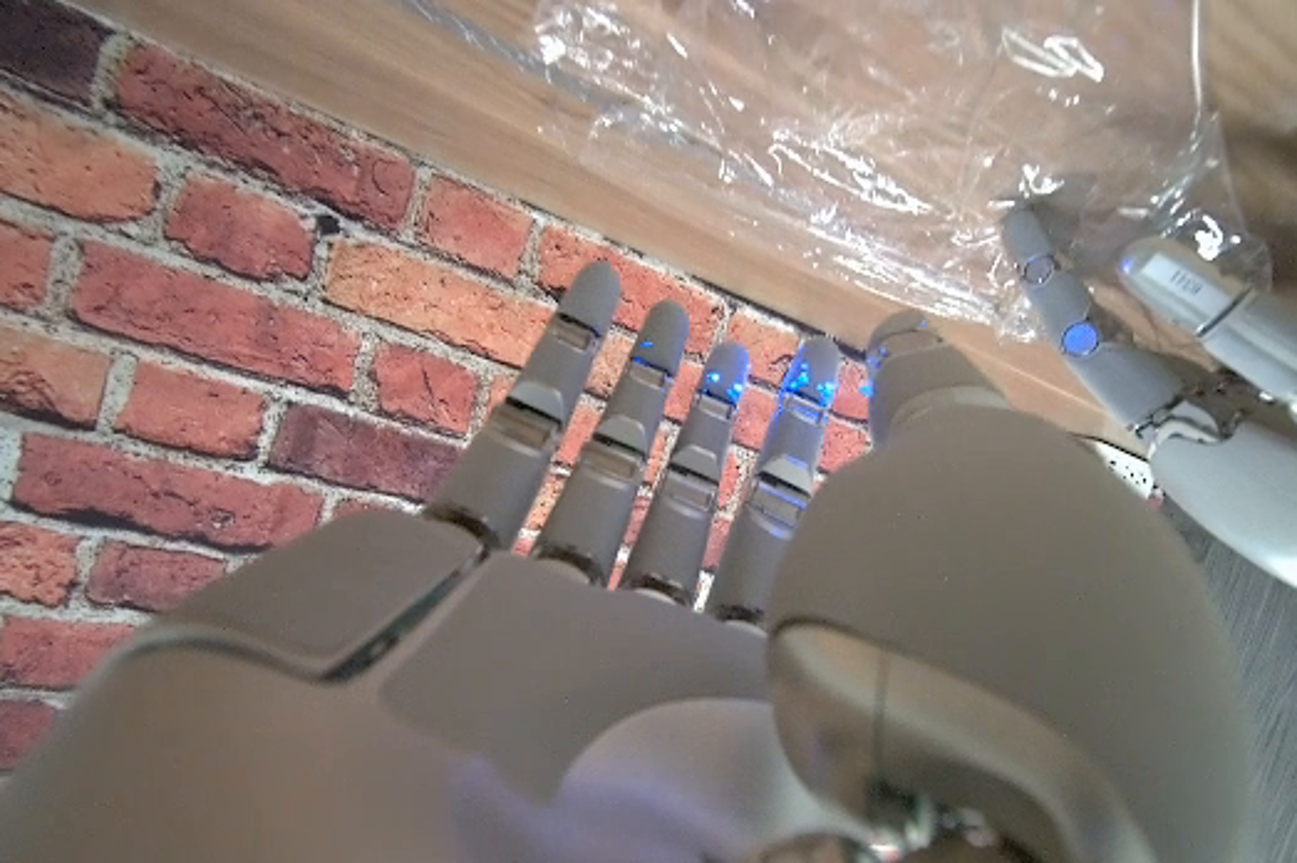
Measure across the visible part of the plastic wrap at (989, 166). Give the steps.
Real size ≈ 30.2 cm
Edge pixels: (591, 166), (1221, 166)
Size in pixels = 1221 - 591 = 630 px
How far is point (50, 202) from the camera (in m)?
0.384
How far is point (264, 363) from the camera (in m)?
0.444
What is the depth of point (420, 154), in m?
0.452
